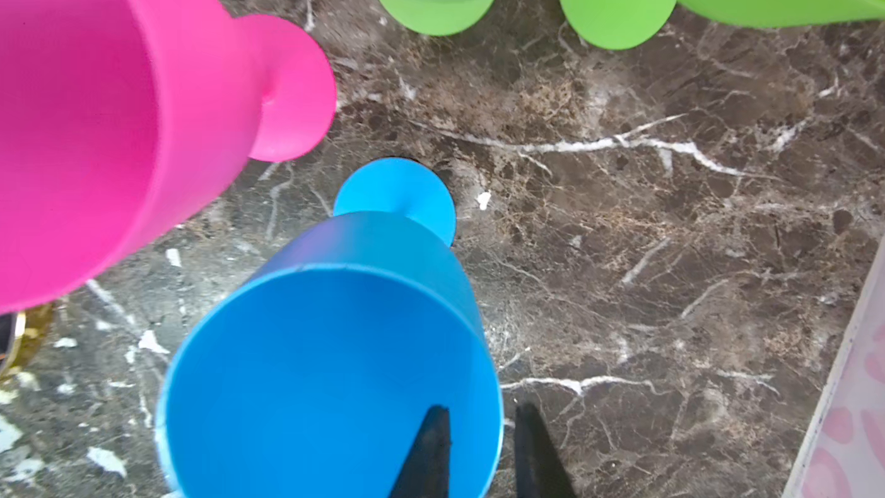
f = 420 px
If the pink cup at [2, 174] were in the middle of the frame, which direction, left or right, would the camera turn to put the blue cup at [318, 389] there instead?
right
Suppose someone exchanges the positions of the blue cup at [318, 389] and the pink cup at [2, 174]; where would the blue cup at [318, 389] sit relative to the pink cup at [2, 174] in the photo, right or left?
left
